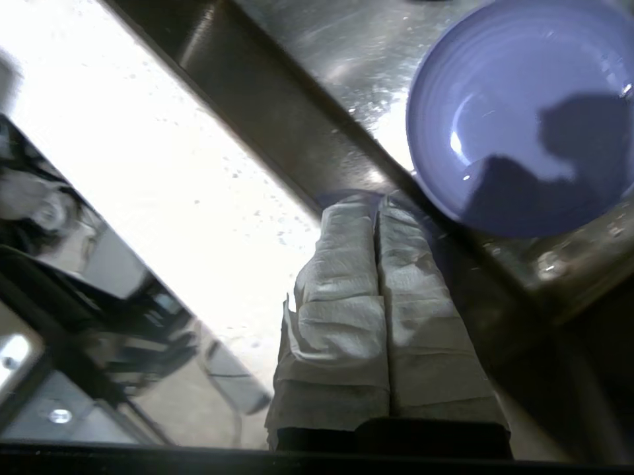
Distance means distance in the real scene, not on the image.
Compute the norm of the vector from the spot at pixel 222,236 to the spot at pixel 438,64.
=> 24.6 centimetres
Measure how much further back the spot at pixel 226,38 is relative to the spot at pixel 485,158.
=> 6.1 centimetres
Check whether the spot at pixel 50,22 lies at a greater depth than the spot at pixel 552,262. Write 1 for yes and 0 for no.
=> 0
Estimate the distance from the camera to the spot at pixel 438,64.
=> 35.9 centimetres
